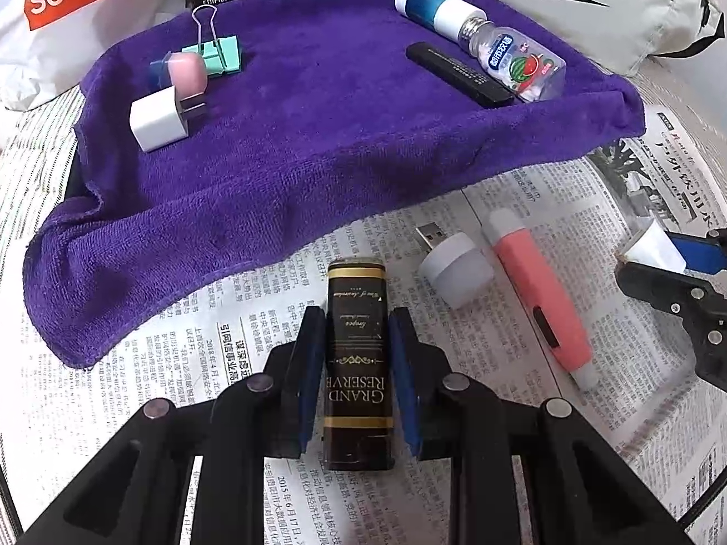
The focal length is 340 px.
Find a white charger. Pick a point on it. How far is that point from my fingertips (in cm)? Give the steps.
Where the fingertips would meet: at (354, 320), depth ≈ 13.1 cm
White charger: at (454, 266), depth ≈ 11.9 cm
Ahead = object depth - fingertip depth = 11.9 - 13.1 = -1.2 cm
Right of the fingertips ≈ 3.6 cm
Down from the fingertips ≈ -2.2 cm
Distance = √(ahead² + right² + down²) = √((-1.2)² + 3.6² + (-2.2)²) = 4.4 cm
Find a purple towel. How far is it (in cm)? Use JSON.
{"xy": [331, 130], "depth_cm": 17.6}
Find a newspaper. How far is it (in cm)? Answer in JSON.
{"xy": [381, 514], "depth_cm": 8.6}
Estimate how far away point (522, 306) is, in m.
0.13
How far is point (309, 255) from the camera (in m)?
0.14
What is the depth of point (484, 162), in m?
0.15
